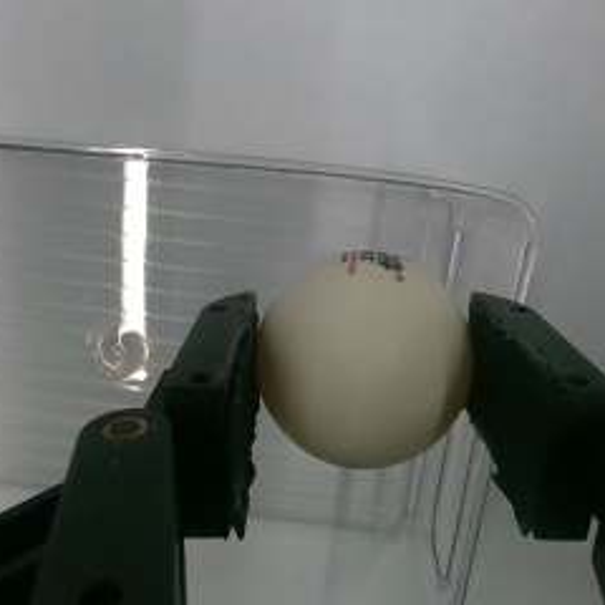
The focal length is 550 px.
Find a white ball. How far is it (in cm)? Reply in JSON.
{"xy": [364, 344], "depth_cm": 7.7}
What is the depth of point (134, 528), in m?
0.050
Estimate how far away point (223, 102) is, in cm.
19.9
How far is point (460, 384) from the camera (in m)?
0.083
